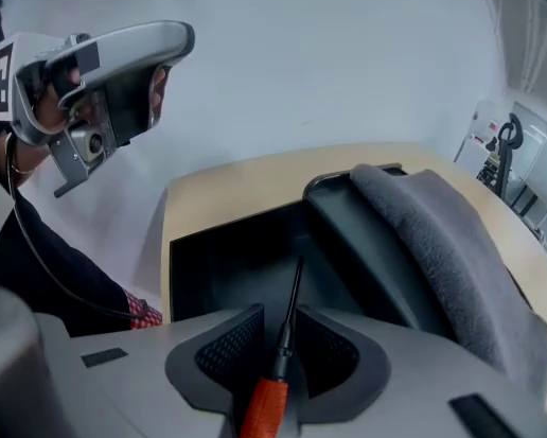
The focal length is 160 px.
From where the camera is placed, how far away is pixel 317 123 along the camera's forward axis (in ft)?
1.29

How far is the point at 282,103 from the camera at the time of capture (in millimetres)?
333

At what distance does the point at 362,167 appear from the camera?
0.417ft

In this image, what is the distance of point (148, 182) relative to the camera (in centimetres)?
32.4

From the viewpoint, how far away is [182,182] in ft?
1.04

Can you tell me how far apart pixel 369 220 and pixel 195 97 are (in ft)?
1.22

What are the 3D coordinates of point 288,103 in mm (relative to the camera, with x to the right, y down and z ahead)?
(34, -278, 337)

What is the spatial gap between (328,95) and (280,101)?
0.14 meters

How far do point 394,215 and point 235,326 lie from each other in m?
0.12

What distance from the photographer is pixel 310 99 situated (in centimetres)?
34.5

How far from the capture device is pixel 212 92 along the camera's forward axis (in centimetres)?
27.2

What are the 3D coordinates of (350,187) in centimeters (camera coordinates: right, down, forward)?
(7.3, -3.1, 14.1)

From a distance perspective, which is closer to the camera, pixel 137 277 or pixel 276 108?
pixel 276 108

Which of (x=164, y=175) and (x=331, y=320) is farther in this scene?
(x=164, y=175)

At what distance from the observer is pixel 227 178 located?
30.6 cm

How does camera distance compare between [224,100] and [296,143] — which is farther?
[296,143]

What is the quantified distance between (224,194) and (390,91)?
635 millimetres
